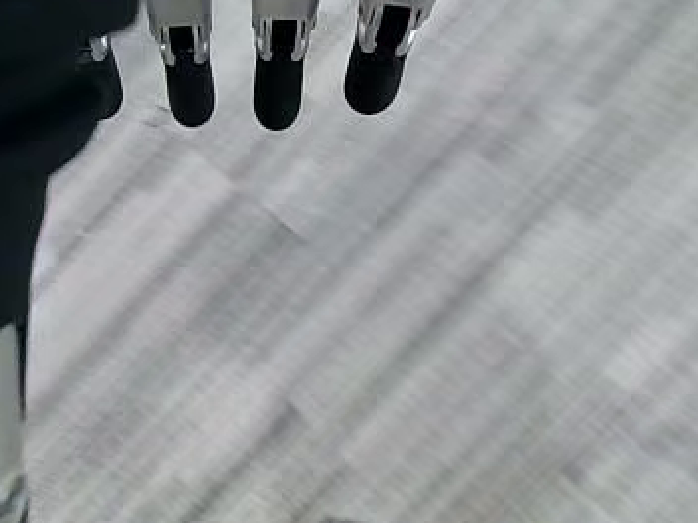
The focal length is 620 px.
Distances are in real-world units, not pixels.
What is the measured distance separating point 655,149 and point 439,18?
0.783ft

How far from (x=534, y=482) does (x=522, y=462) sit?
0.02 metres

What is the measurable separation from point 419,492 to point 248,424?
16.4 centimetres

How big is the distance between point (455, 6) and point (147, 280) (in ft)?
1.41

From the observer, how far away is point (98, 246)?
0.67 metres

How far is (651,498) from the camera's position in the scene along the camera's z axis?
21.99 inches

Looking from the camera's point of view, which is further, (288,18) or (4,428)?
(288,18)

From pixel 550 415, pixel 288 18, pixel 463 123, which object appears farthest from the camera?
pixel 463 123

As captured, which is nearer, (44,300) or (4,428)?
(4,428)

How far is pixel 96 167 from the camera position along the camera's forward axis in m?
0.69

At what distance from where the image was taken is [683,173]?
622mm

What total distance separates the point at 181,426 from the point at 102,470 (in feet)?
0.32

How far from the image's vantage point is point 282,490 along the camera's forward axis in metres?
0.58

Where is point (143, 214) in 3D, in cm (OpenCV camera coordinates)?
(-22.7, -5.3, 66.8)

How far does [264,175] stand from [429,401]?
279 millimetres

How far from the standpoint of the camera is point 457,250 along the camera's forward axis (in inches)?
24.51

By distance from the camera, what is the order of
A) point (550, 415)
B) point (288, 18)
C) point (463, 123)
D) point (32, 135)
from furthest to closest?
point (463, 123) > point (550, 415) > point (288, 18) > point (32, 135)

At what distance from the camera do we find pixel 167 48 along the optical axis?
16.5 centimetres

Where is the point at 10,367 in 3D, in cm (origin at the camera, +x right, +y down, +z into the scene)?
(-4.2, 1.3, 7.1)

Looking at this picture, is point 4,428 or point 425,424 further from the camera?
point 425,424

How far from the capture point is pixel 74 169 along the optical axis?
0.70 metres

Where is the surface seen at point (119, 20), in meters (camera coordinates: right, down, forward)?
(-0.026, -0.027, 0.067)

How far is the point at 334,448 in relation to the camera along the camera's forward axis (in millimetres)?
588
